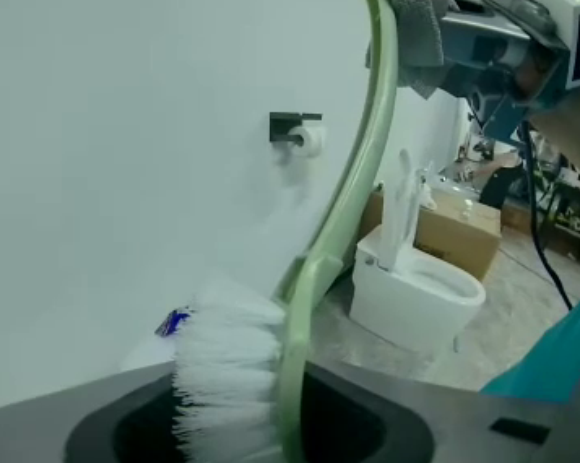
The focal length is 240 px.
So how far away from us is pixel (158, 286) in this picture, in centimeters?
64 cm, roughly.
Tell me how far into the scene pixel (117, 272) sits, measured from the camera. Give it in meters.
Its depth is about 0.53 m.
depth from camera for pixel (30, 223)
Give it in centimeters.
It's 34 cm away.
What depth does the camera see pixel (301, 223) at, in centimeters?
112 cm or so.
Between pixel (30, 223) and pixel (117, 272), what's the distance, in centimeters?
roughly 25 cm
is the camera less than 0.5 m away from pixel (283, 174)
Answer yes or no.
No
